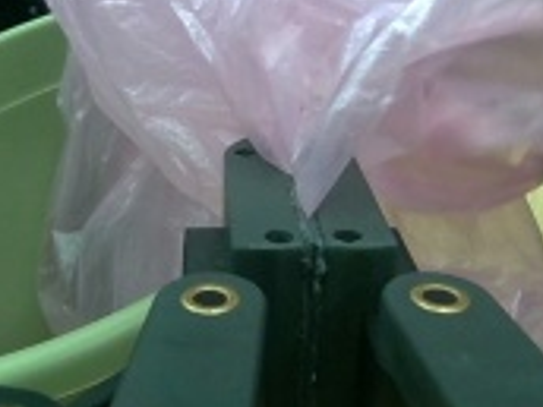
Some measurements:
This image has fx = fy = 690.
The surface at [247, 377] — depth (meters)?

Somewhere near 0.064 m.

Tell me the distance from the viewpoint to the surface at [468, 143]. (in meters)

0.115 m, roughly.

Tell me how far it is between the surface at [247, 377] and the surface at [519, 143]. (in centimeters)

About 6.5 cm.

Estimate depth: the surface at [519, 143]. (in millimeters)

Depth: 108 mm.

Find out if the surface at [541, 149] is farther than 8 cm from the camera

yes

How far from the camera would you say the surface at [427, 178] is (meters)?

About 0.124 m.

